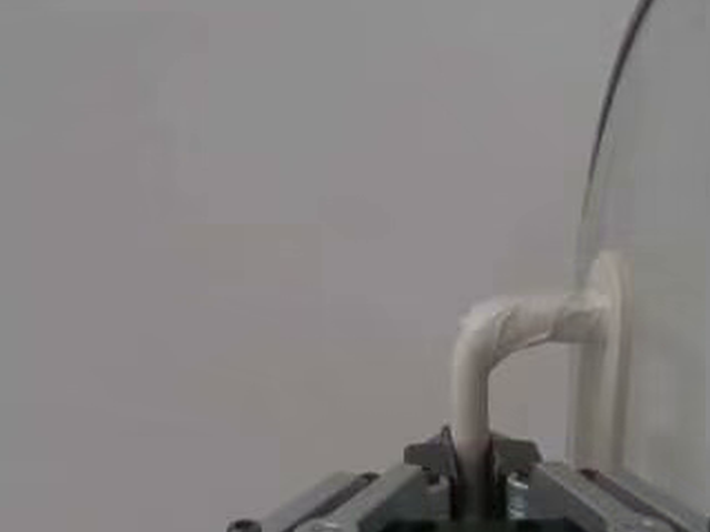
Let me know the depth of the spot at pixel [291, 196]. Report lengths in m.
0.519

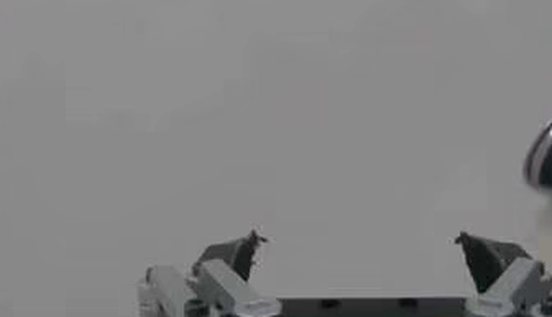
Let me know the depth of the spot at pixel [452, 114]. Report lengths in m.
0.618

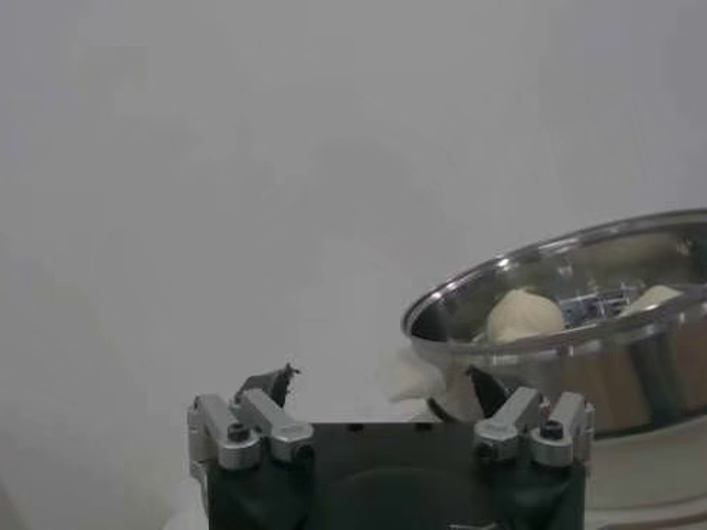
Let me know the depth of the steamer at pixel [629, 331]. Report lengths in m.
0.290

